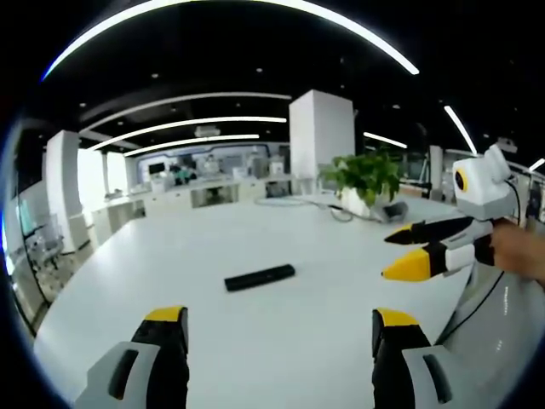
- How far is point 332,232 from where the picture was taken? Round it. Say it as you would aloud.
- Sixty-two centimetres
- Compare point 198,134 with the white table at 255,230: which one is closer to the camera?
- The white table at 255,230
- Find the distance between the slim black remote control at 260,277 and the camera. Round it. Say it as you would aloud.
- Thirty-six centimetres
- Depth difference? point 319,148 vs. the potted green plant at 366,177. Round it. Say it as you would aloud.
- Two hundred forty centimetres
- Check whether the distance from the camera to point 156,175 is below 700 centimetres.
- Yep
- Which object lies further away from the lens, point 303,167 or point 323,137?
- Point 303,167
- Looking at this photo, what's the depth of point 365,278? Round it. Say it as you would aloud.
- Thirty-five centimetres
